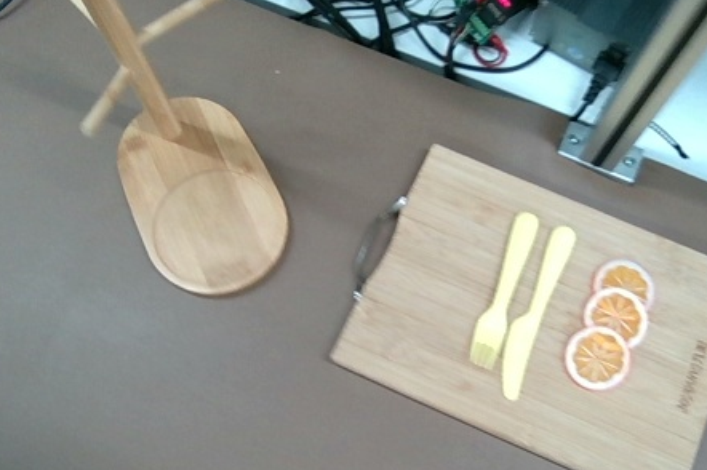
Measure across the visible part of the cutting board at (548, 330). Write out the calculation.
Physical size ≈ 23.7 cm
Endpoints: (502, 437), (599, 212)
Size in the image = √((599 − 502)² + (437 − 212)²) = 245 px
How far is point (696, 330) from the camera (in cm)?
56.9
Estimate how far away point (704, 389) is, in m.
0.556
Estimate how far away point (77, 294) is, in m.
0.586
